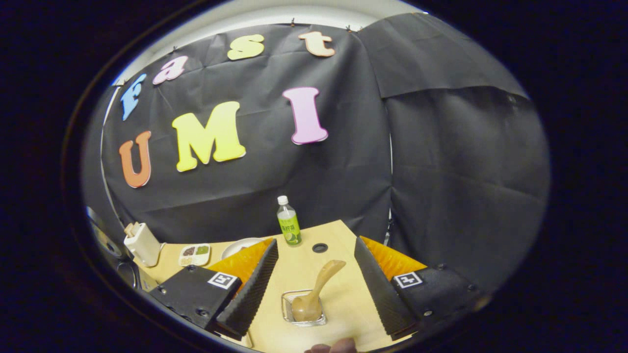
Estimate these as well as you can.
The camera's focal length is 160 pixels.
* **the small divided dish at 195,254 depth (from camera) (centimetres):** 42.1
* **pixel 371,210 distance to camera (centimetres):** 86.5
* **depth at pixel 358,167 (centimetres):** 79.6
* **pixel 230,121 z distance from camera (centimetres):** 58.1
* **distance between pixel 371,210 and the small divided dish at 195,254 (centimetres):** 94.6
